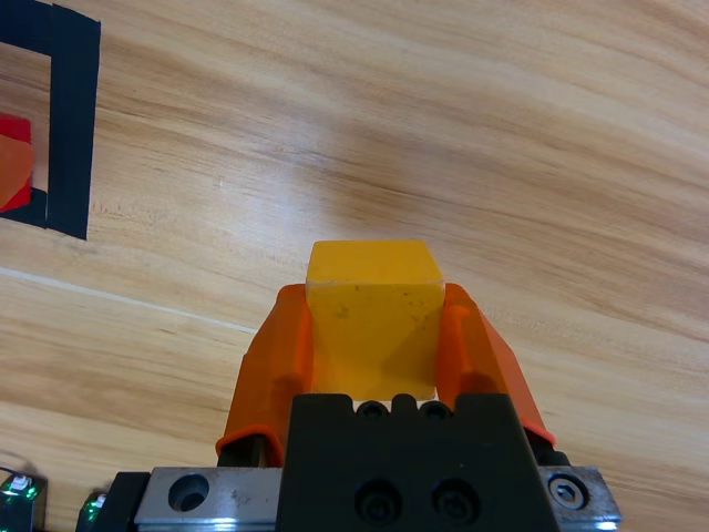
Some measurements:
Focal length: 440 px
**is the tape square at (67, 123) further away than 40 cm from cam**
No

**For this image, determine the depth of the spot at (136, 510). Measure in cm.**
Depth: 7.5 cm.

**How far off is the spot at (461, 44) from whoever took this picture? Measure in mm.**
Estimated at 189 mm.

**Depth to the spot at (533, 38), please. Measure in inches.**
Estimated at 7.4 in.

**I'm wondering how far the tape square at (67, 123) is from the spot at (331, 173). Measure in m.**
0.125 m

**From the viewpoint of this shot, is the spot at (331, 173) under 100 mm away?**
No

